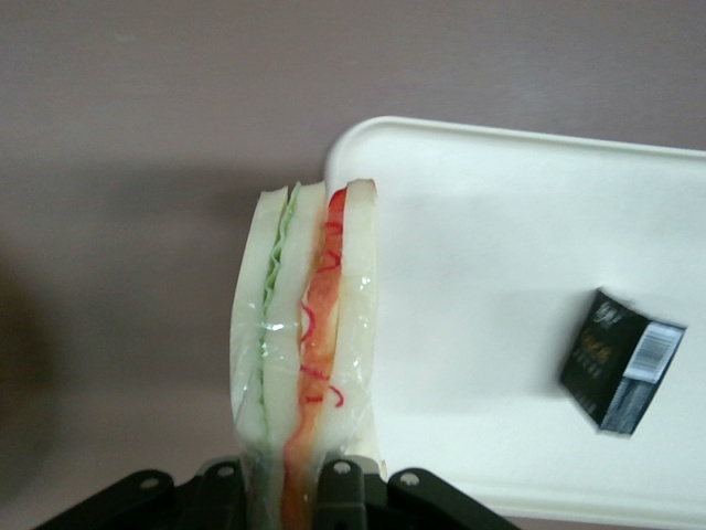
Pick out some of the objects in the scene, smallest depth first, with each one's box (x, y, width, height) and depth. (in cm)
small black box: [560, 289, 126, 145], 24.7 cm
white tray: [325, 118, 381, 411], 27.4 cm

